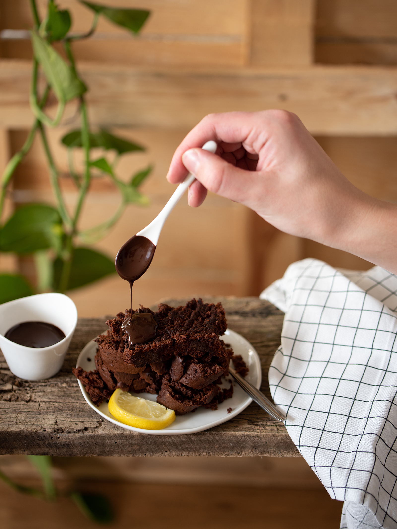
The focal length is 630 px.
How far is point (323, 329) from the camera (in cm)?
61.4
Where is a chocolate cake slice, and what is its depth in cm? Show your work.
Location: (169, 356)
Endpoints: (73, 370), (232, 351)
Size in pixels = sqrt((232 - 73)**2 + (370 - 351)**2) = 160 px
Physical size ~ 13.8 cm
Distance from the camera = focal length * physical size / size in pixels = 630 * 13.8 / 160 = 54.3 cm
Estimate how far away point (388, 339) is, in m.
0.58
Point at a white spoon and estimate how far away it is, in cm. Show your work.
Location: (149, 236)
Endpoints: (121, 277), (213, 141)
Size in pixels = sqrt((213 - 121)**2 + (277 - 141)**2) = 164 px
Physical size ~ 15.2 cm
Distance from the camera = focal length * physical size / size in pixels = 630 * 15.2 / 164 = 58.4 cm
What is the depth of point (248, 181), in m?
0.52
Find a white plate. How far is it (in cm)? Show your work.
Location: (200, 413)
Endpoints: (85, 399), (259, 388)
Size in pixels = sqrt((259 - 85)**2 + (399 - 388)**2) = 174 px
Physical size ~ 15.2 cm
Distance from the camera = focal length * physical size / size in pixels = 630 * 15.2 / 174 = 55.0 cm
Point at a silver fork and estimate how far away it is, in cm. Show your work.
Location: (258, 396)
Endpoints: (228, 369), (284, 420)
Size in pixels = sqrt((284 - 228)**2 + (420 - 369)**2) = 76 px
Physical size ~ 6.6 cm
Distance from the camera = focal length * physical size / size in pixels = 630 * 6.6 / 76 = 54.7 cm
